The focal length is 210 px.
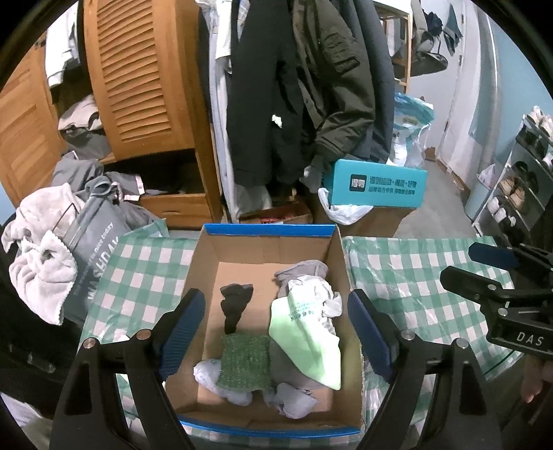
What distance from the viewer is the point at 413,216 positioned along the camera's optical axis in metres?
1.02

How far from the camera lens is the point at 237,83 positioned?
1.478 ft

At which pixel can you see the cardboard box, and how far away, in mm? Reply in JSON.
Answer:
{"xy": [270, 230], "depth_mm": 342}

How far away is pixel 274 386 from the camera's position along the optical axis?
25.2 cm

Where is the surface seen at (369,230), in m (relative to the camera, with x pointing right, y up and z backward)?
(0.336, 0.009, -0.703)

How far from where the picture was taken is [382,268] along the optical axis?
0.40 m

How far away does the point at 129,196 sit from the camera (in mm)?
772

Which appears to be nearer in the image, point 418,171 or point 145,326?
point 145,326

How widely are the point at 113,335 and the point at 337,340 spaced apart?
41.3 cm

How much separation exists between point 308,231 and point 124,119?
730 millimetres

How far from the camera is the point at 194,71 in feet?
1.64

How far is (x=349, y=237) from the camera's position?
1.423 feet

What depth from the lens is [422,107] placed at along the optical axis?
1.405ft

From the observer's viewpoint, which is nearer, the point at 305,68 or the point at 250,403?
the point at 250,403

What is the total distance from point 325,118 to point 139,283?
0.67 m

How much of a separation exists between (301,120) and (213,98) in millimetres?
272

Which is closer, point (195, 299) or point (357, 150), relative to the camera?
point (195, 299)

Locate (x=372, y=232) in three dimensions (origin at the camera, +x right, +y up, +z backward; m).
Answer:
(0.353, 0.003, -0.712)
